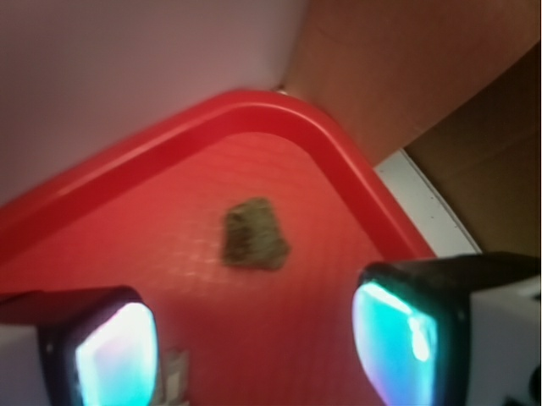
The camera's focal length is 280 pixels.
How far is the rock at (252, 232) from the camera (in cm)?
12.1
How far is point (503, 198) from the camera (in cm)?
13.9
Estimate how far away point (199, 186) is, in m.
0.151
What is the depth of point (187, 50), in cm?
12.0
